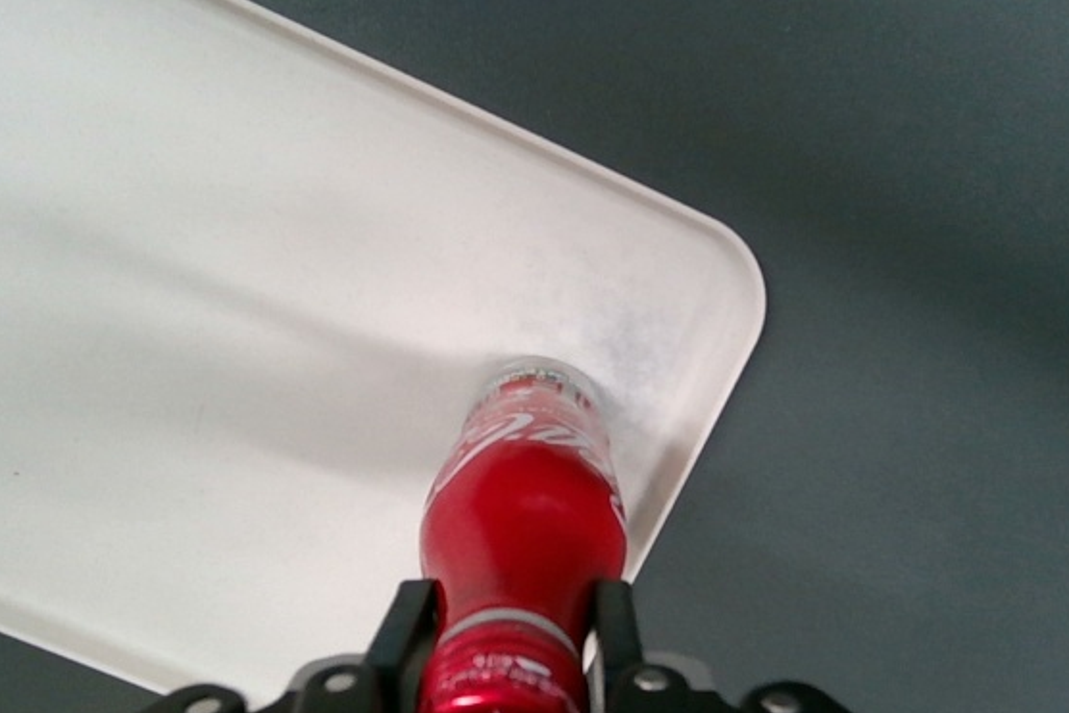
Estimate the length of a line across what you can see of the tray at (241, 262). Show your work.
Real size ≈ 26.5 cm
Edges: (90, 664), (373, 62)
Size in pixels = sqrt((373 - 90)^2 + (664 - 62)^2) = 665 px
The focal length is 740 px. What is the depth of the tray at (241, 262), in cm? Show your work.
Distance = focal length * real size / size in pixels = 740 * 26.5 / 665 = 29.5 cm
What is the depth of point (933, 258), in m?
0.278
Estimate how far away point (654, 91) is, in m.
0.263
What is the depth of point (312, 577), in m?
0.296
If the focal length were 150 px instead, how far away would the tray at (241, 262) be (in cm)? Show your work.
Distance = focal length * real size / size in pixels = 150 * 26.5 / 665 = 6.0 cm
